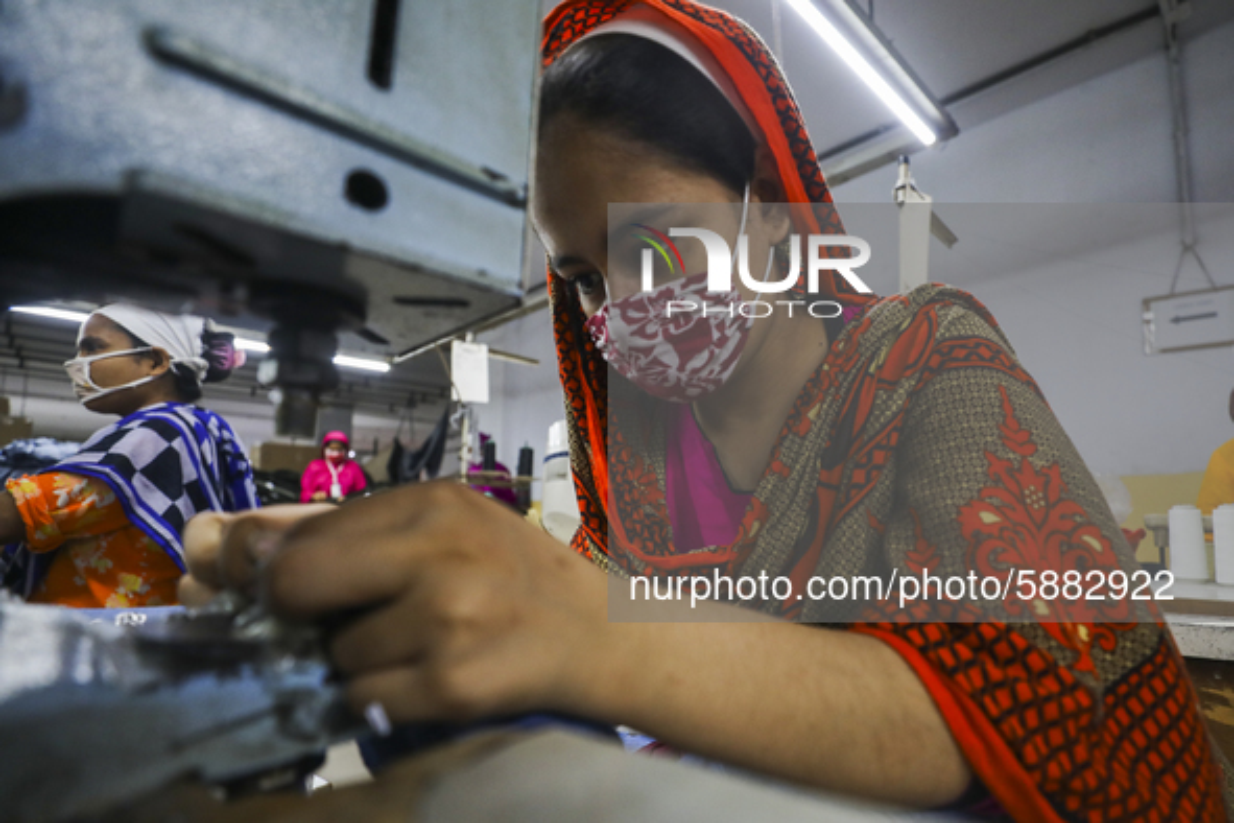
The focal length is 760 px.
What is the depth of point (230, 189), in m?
0.34
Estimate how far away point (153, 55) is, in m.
0.33
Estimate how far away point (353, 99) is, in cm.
37.0
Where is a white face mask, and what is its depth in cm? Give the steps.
Pixel: (95, 389)
Endpoints: (69, 379), (159, 374)
Size in the image = √((159 − 69)² + (379 − 374)²) = 90 px
Physical size ≈ 12.2 cm
Depth = focal length × physical size ÷ size in the image = 760 × 12.2 ÷ 90 = 103.0 cm
